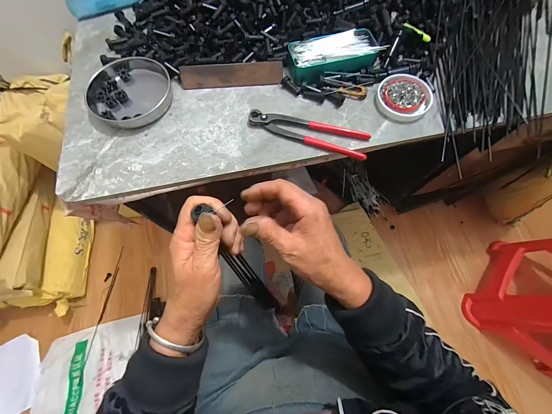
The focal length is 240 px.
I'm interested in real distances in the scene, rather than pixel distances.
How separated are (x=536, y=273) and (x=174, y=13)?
1811 mm

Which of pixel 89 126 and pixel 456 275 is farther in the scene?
pixel 456 275

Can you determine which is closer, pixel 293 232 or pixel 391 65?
pixel 293 232

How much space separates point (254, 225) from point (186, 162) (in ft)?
0.775

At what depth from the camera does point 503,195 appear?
1027 mm

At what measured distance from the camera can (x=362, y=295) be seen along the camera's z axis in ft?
0.800

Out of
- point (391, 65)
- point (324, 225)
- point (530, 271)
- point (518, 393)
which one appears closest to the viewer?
point (324, 225)

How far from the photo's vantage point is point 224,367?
0.413m

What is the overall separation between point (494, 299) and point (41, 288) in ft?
5.762

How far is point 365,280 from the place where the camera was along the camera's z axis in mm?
256

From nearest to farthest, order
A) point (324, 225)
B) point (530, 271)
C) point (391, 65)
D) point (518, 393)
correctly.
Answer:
point (324, 225)
point (391, 65)
point (518, 393)
point (530, 271)

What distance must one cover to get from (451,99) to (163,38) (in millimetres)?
553

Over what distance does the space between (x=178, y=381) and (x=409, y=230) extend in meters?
1.217

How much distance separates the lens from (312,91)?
0.429 metres

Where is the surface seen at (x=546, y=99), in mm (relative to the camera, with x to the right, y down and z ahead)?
(482, -191, 436)

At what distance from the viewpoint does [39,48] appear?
77.1 cm

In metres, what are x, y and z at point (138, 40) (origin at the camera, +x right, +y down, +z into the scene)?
(-0.274, -0.332, 0.487)

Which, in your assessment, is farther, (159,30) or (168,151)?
(159,30)

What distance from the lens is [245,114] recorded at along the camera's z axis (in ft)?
1.408

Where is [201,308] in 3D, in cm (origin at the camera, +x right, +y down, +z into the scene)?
(-6.9, 9.4, 22.9)

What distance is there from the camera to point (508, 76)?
0.444 m

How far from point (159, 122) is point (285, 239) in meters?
0.339

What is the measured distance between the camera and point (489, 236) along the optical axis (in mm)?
1234
